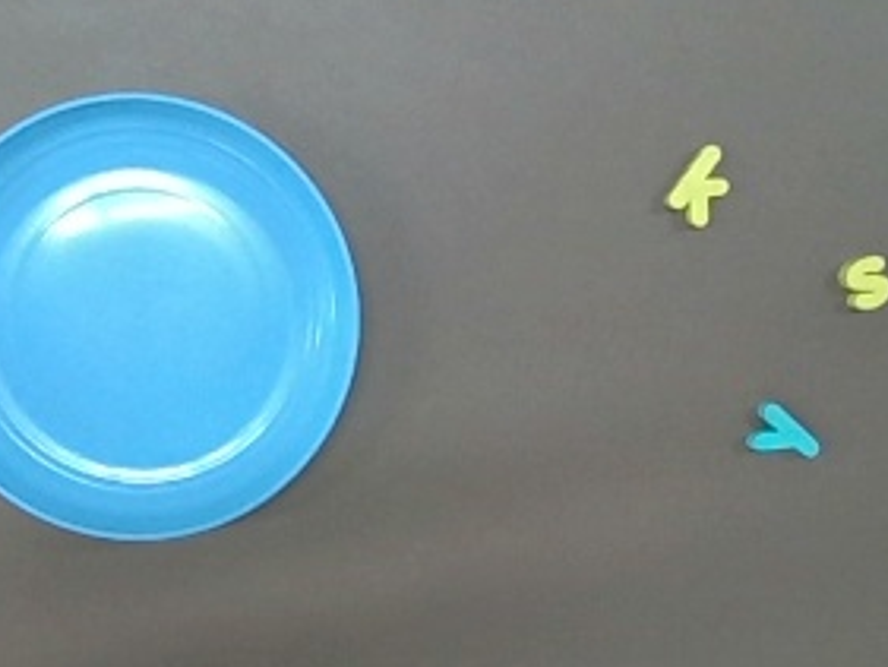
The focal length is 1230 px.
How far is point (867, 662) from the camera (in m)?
0.604
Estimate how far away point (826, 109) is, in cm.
56.2
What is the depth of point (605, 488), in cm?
58.6
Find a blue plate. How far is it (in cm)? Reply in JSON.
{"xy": [137, 286], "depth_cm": 55.8}
